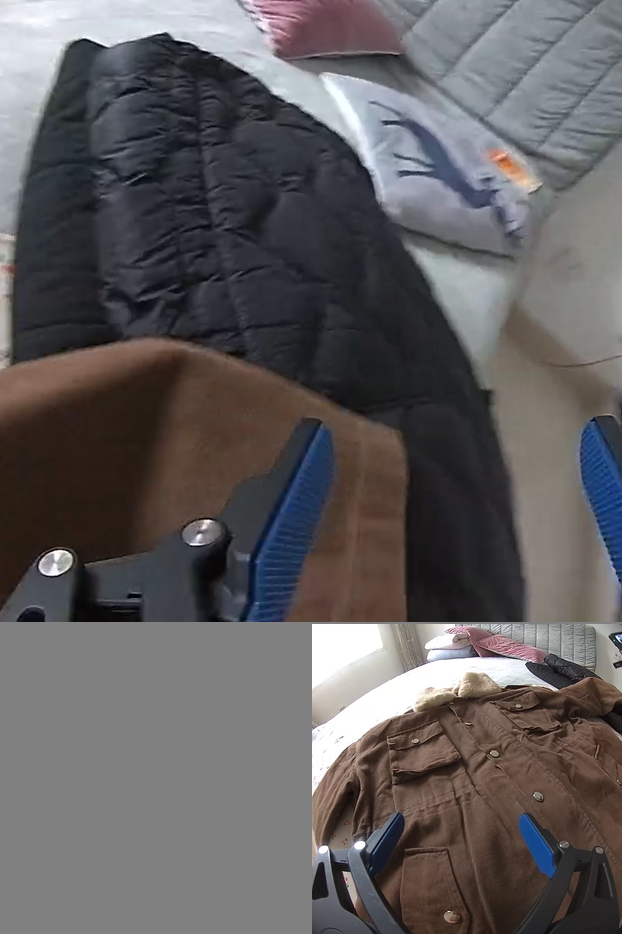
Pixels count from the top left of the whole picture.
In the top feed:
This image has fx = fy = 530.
Could you estimate how far the black quilted coat at (217, 201) is from the camera? No need to be exact.
33 cm
What's the distance from my viewpoint to the blue deer at (431, 160)? No need to be exact.
82 cm
the depth at the spot at pixel (158, 255)? No need to be exact.
30 cm
Measured from the camera, is the spot at pixel (557, 309) farther than the spot at pixel (575, 107)? (yes/no)
Yes
From where this photo was taken, how far away is the spot at pixel (10, 179)? No need to be exact.
40 cm
How distant is the black quilted coat at (217, 201) from the blue deer at (431, 160)? No need to be exact.
58 cm
Could you figure out which of the spot at pixel (565, 555) and the spot at pixel (161, 180) is farther away?
The spot at pixel (565, 555)
